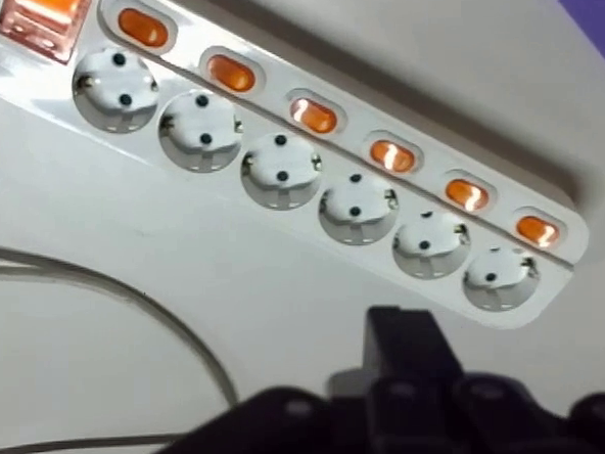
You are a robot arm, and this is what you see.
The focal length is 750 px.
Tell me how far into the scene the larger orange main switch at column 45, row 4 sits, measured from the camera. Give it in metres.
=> 0.318 metres
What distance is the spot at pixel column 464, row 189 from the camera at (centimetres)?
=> 36.7 centimetres
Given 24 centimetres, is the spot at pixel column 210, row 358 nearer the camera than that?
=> no
